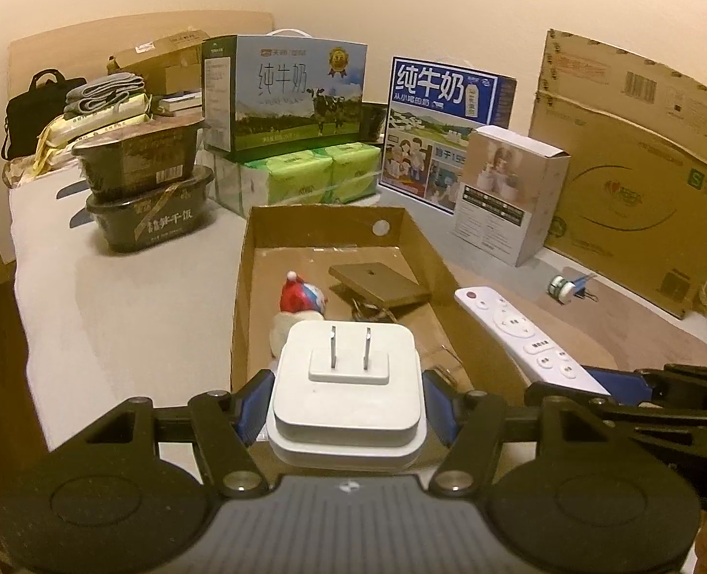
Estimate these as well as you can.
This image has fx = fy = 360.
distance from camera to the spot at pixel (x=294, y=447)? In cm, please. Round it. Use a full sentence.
In camera coordinates, the spot at pixel (x=294, y=447) has a depth of 12 cm.
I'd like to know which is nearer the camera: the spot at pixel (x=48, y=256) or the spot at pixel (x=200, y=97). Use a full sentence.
Between the spot at pixel (x=48, y=256) and the spot at pixel (x=200, y=97), the one more in the foreground is the spot at pixel (x=48, y=256).
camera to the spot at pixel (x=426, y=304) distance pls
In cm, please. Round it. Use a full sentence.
The range from the camera to the spot at pixel (x=426, y=304) is 41 cm.
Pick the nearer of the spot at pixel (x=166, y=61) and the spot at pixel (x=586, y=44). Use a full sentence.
In the depth comparison of the spot at pixel (x=166, y=61) and the spot at pixel (x=586, y=44), the closer one is the spot at pixel (x=586, y=44).
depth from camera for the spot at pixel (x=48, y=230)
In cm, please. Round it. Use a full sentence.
The spot at pixel (x=48, y=230) is at a depth of 48 cm.
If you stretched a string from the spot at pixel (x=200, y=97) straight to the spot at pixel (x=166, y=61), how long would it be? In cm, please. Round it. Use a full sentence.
The Euclidean distance from the spot at pixel (x=200, y=97) to the spot at pixel (x=166, y=61) measures 22 cm.
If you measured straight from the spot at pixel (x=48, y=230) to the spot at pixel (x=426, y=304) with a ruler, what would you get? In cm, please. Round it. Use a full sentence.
Measured point to point, the spot at pixel (x=48, y=230) and the spot at pixel (x=426, y=304) are 66 cm apart.
